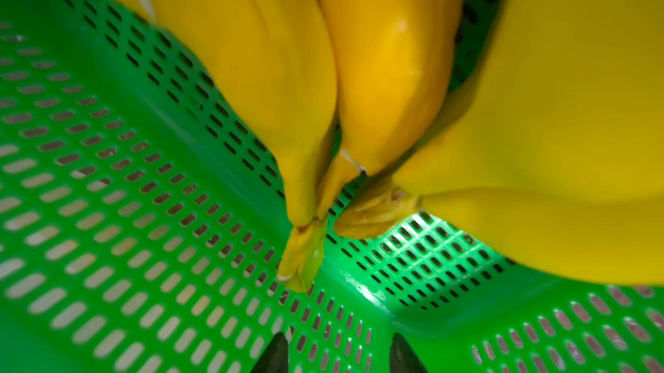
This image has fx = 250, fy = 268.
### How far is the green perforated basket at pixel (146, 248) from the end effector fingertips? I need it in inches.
3.4

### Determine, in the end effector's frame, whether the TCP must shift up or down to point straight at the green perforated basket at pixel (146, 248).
up

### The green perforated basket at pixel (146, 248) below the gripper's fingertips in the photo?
no

